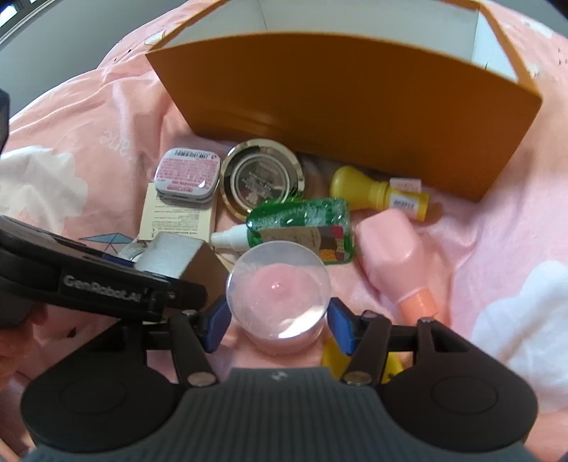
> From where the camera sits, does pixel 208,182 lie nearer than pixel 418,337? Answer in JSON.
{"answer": false}
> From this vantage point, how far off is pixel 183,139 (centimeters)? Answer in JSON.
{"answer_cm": 26.5}
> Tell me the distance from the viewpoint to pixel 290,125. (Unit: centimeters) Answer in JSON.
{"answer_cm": 19.9}
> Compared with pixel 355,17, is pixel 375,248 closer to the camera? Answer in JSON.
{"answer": true}
